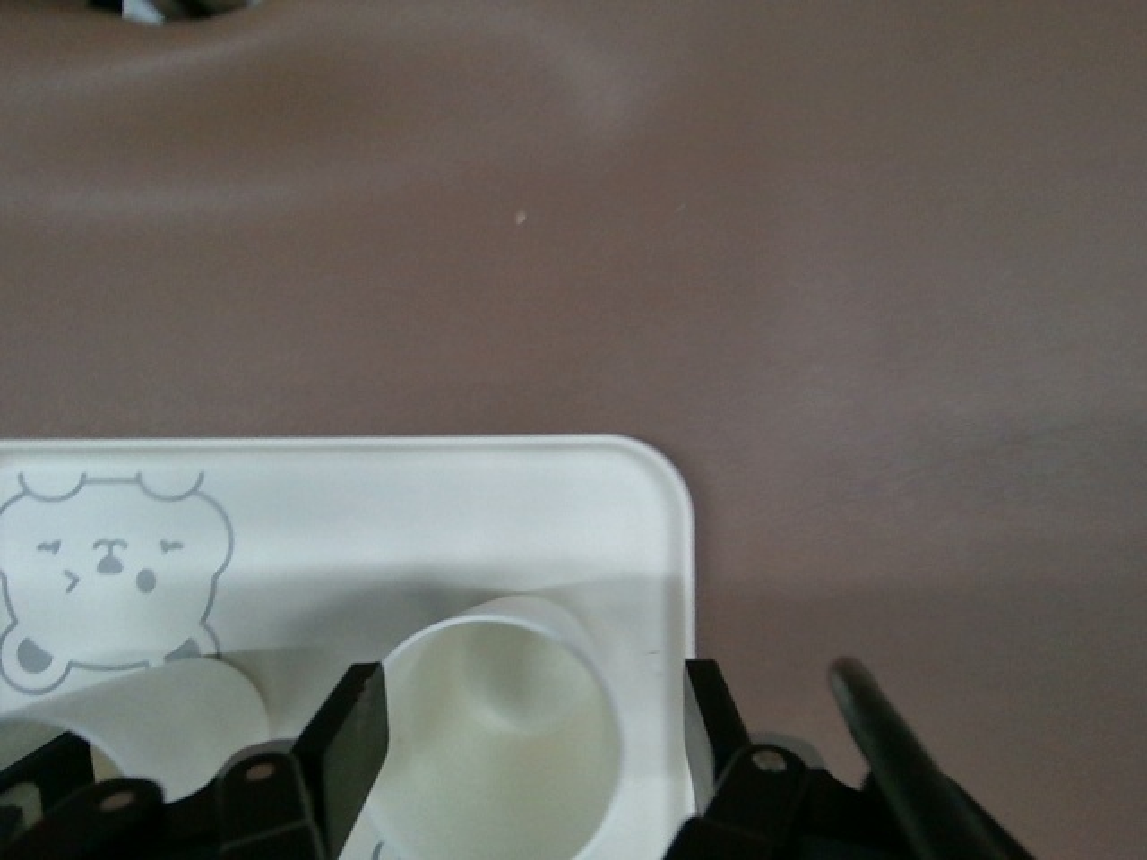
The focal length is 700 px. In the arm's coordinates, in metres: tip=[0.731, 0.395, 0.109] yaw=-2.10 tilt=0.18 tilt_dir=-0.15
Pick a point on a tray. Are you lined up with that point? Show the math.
Tray: pixel (293, 556)
Spot straight below the gripper: (567, 599)
Error right in the image ~ -0.110 m
Error up in the image ~ 0.018 m
Image right, in the arm's axes = (cos(yaw), sin(yaw)) = (cos(-2.10), sin(-2.10)) = (-0.505, -0.863)
Image up, in the arm's axes = (-sin(yaw), cos(yaw)) = (0.863, -0.505)
Move = error right * image right + error up * image up = -0.110 * (-0.505, -0.863) + 0.018 * (0.863, -0.505) = (0.071, 0.086) m
New position = tip + move = (0.731, 0.395) + (0.071, 0.086) = (0.802, 0.481) m
Length of the move = sqrt(0.071**2 + 0.086**2) = 0.112 m
Lined up (within 0.02 m)? 0.112 >= 0.02, so no
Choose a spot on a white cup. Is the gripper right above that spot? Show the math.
White cup: pixel (452, 783)
Spot straight below the gripper: (567, 599)
Error right in the image ~ -0.033 m
Error up in the image ~ -0.050 m
Image right, in the arm's axes = (cos(yaw), sin(yaw)) = (cos(-2.10), sin(-2.10)) = (-0.505, -0.863)
Image up, in the arm's axes = (-sin(yaw), cos(yaw)) = (0.863, -0.505)
Move = error right * image right + error up * image up = -0.033 * (-0.505, -0.863) + (-0.050) * (0.863, -0.505) = (-0.026, 0.054) m
New position = tip + move = (0.731, 0.395) + (-0.026, 0.054) = (0.705, 0.449) m
Length of the move = sqrt((-0.026)**2 + 0.054**2) = 0.060 m
Lined up (within 0.02 m)? 0.060 >= 0.02, so no
